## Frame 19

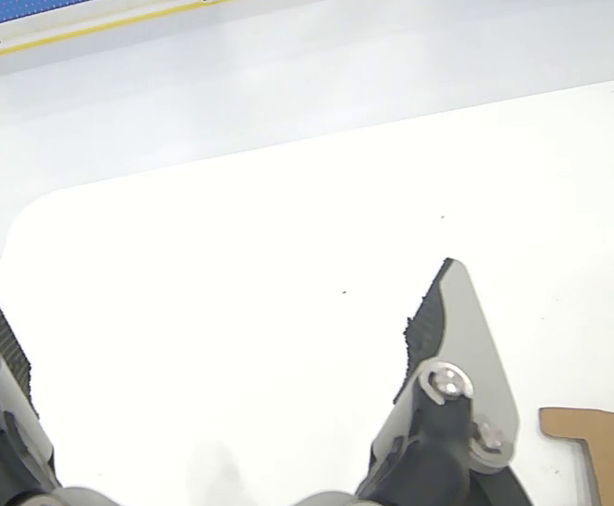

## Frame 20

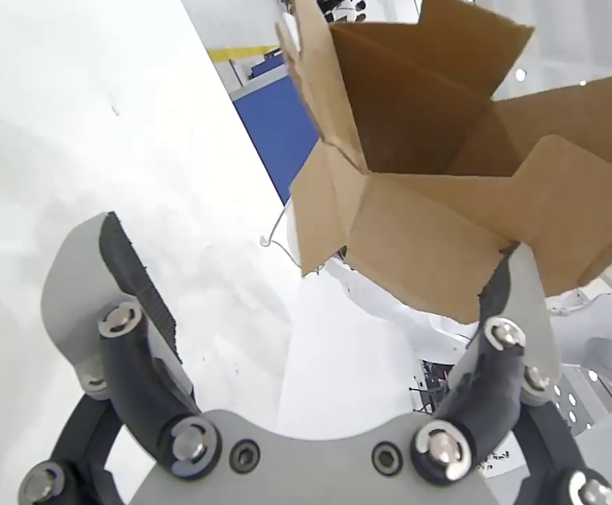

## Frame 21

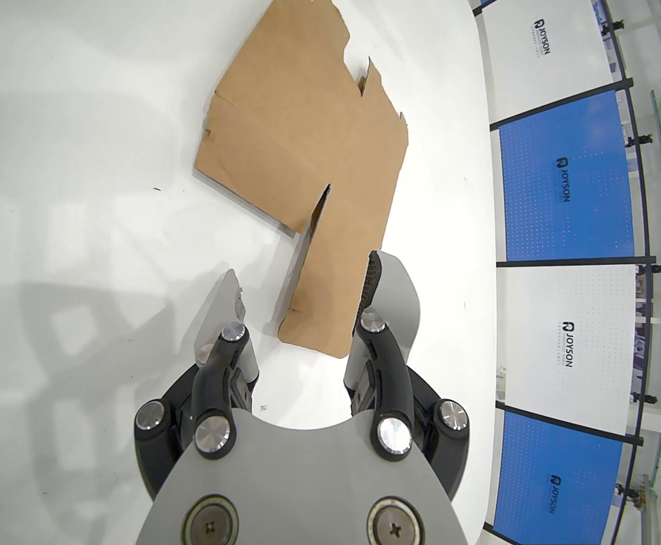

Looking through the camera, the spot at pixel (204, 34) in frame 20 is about 89.7 inches away.
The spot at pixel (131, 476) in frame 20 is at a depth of 8.5 inches.
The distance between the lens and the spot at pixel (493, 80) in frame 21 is 93.0 inches.
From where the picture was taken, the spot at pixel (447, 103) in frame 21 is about 13.2 inches away.
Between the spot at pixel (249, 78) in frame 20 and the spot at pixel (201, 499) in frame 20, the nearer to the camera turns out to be the spot at pixel (201, 499) in frame 20.
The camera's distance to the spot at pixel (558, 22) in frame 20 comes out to 171.5 inches.
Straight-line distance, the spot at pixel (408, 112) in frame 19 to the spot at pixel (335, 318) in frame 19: 59.1 inches.
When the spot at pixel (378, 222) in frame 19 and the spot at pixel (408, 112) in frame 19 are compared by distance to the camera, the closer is the spot at pixel (378, 222) in frame 19.
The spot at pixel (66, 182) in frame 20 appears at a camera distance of 9.0 inches.
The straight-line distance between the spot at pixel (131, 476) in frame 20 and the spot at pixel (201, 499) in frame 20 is 8.3 inches.
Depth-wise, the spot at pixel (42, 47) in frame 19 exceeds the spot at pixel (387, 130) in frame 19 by 70.4 inches.
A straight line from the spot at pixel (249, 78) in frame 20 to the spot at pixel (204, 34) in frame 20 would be 26.6 inches long.
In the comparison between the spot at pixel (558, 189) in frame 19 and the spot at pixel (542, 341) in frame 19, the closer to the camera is the spot at pixel (542, 341) in frame 19.
